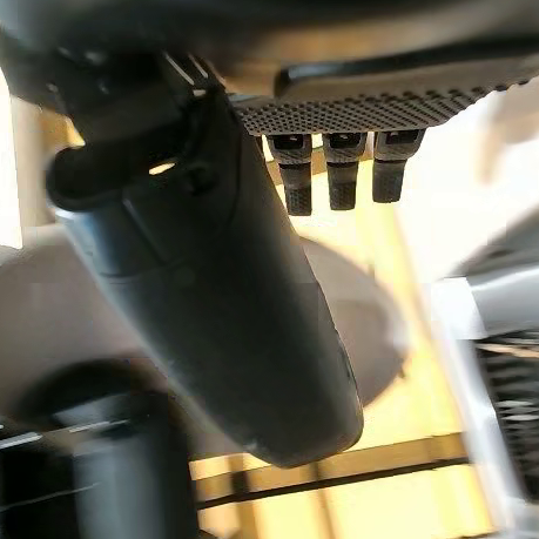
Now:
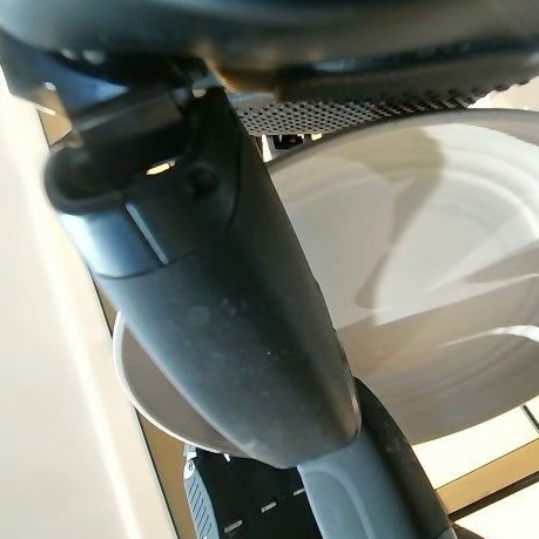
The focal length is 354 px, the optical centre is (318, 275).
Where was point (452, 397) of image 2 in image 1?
hidden
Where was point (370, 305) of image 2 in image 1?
hidden
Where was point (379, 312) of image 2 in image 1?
hidden
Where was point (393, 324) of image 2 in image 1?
hidden
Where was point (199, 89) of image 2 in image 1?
on the gripper
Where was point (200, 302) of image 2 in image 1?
on the gripper
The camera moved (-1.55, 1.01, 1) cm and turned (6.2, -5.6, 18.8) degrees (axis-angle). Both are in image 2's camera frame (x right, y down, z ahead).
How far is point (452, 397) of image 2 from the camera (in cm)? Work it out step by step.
In image 1: hidden, so can't triangulate
Estimated depth ≈ 20.0 cm
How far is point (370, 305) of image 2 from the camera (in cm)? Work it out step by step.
In image 1: hidden, so can't triangulate
Estimated depth ≈ 17.3 cm
